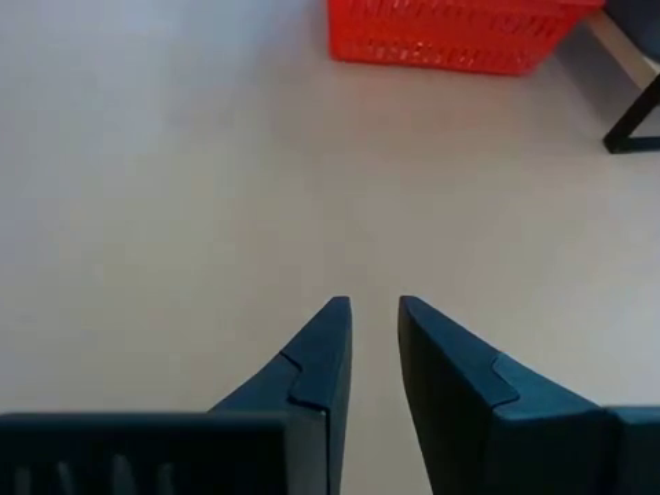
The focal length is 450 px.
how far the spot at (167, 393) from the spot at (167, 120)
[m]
Around 0.133 meters.
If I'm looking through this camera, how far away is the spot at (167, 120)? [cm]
Around 22.2 centimeters.
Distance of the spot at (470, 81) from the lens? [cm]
Around 27.1 centimeters.
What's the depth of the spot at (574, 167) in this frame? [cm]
Around 24.0 centimeters.
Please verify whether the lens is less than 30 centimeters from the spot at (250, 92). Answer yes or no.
Yes.
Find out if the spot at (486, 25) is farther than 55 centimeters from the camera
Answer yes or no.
No.
